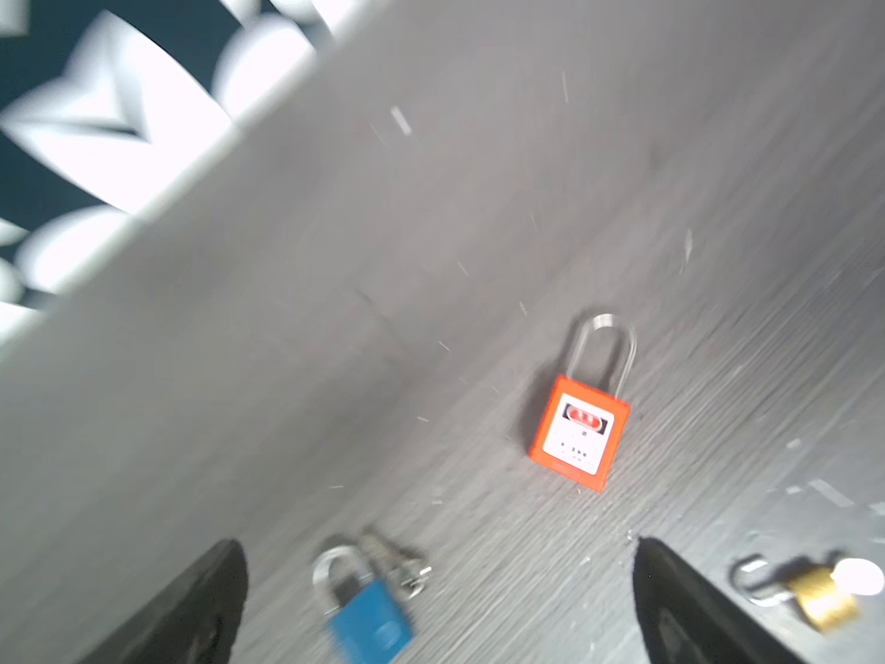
Question: Which side of the image should the red padlock at (x=583, y=424) move toward to become horizontally centred?
a) left
b) right
Answer: a)

Question: Give the horizontal direction the large brass padlock at (x=823, y=589) has to move in to be centred in the image.
a) left
b) right
Answer: a)

Question: The blue padlock at (x=370, y=627) is fixed in place; which horizontal direction should the red padlock at (x=583, y=424) be shifted to reach it?
a) left
b) right
Answer: a)

Question: is the large brass padlock at (x=823, y=589) down or up from the red padlock at (x=583, y=424) in the photo? select one
a) down
b) up
Answer: a)

Question: Quick one: in the image, is the red padlock at (x=583, y=424) down or up from the blue padlock at (x=370, y=627)?
a) down
b) up
Answer: b)

